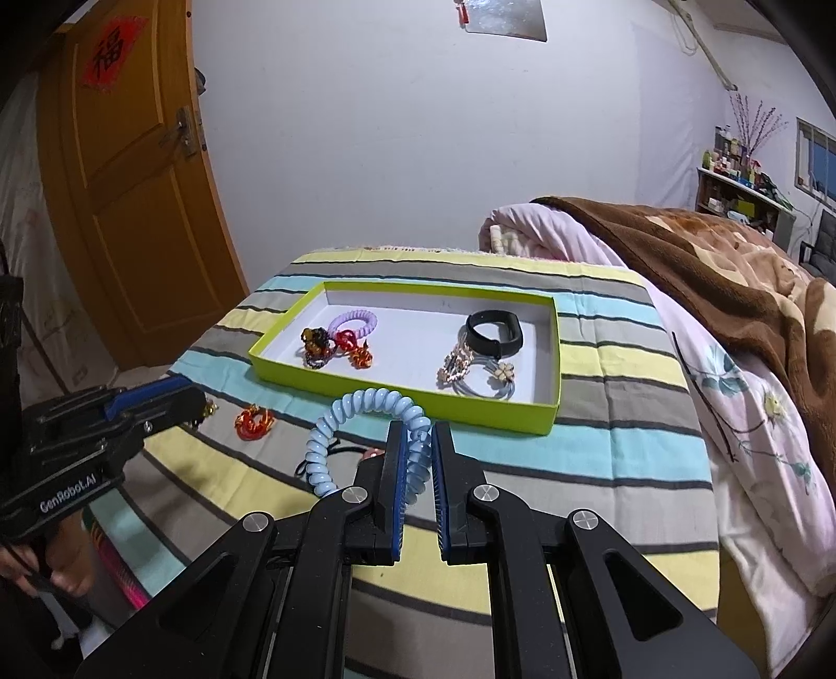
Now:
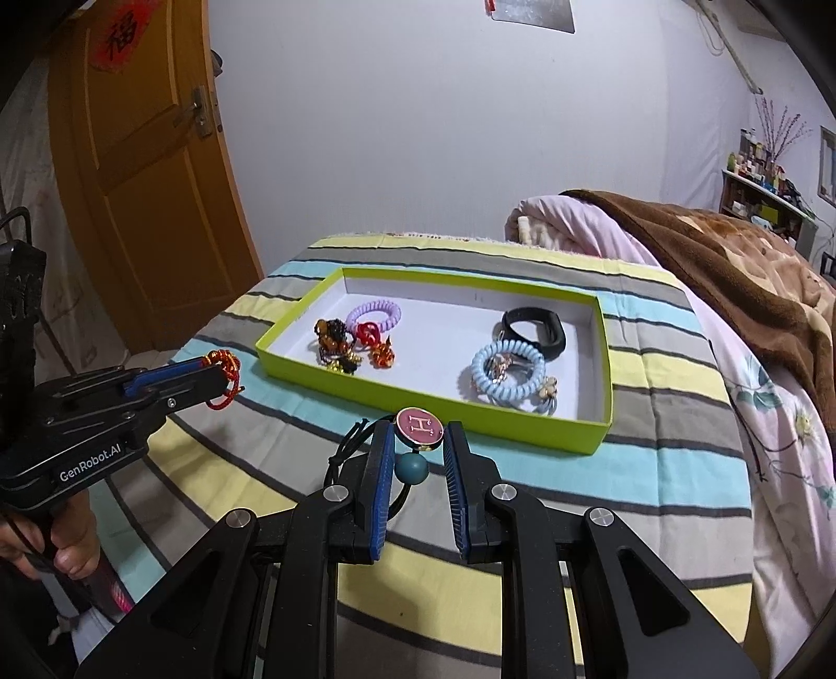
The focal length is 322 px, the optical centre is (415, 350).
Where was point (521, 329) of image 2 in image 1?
[483, 330]
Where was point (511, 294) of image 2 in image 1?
[475, 299]
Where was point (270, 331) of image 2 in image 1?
[261, 340]
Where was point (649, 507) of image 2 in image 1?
[603, 480]
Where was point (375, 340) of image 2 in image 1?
[353, 345]
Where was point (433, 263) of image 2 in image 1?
[406, 274]
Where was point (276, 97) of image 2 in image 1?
[257, 115]
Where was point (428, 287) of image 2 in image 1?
[401, 296]
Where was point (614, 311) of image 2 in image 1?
[573, 310]
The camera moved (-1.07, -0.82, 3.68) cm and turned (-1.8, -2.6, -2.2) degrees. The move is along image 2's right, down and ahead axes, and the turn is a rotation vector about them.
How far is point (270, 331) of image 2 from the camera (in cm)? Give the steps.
In image 1: (261, 340)
Lens distortion: too large to triangulate
Depth by eye ≈ 27.1 cm
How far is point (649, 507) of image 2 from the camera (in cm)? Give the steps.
In image 1: (603, 480)
Lens distortion: too large to triangulate
Depth by eye ≈ 14.3 cm
